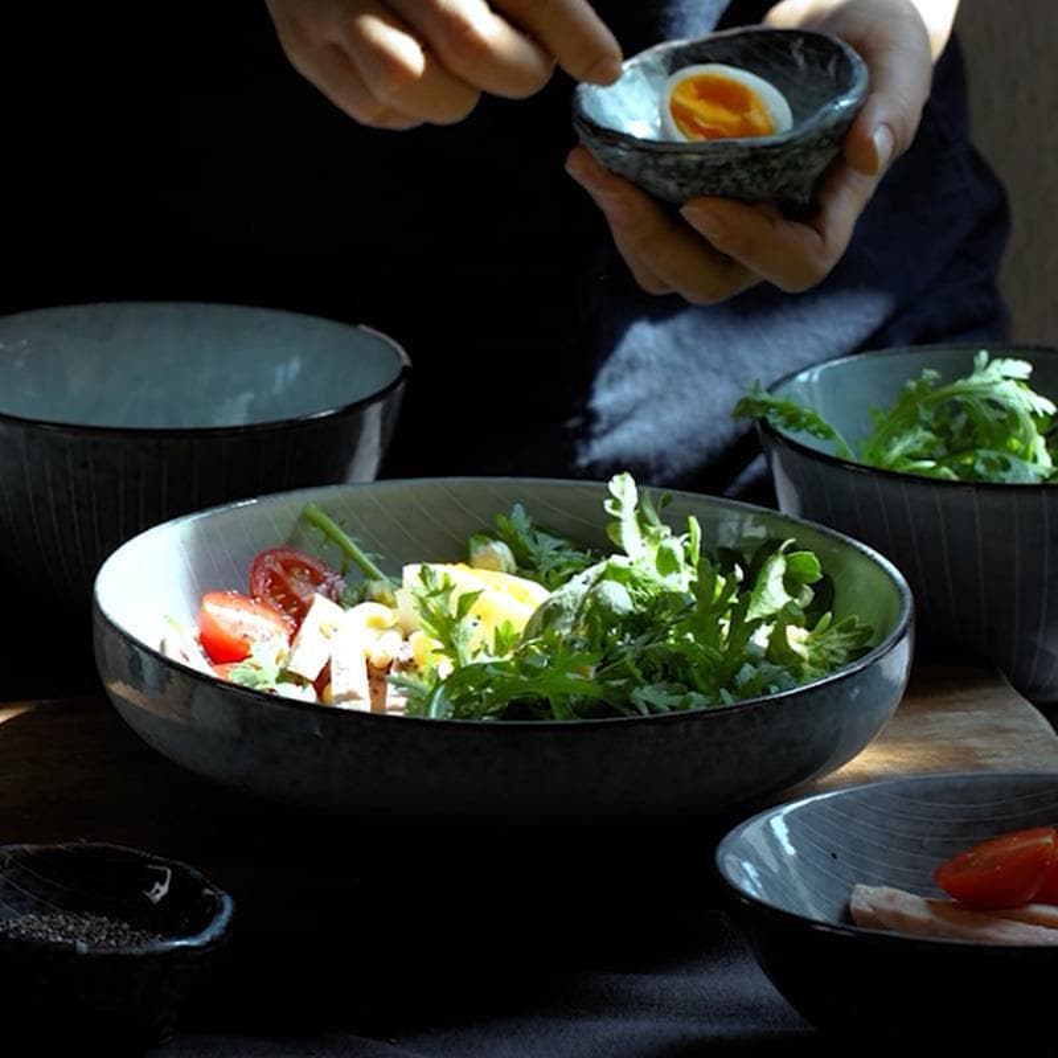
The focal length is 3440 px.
Check whether the distance from the camera to the cherry tomato at 292,579 exceeds 18 inches.
A: Yes B: No
Answer: A
need distance the bowl filled with greens at 504,647 to the porcelain bowl at 479,749
A: 6.5 inches B: 3.7 inches
Answer: B
what depth is the porcelain bowl at 479,749 at
A: 35.1 inches B: 54.6 inches
Answer: A
depth check: the bowl filled with greens at 504,647 beyond the surface at 734,870?
A: Yes B: No
Answer: A
What's the distance to the soft-boiled egg half at 721,105 from the camera position?
A: 72.5 inches B: 45.6 inches
Answer: B
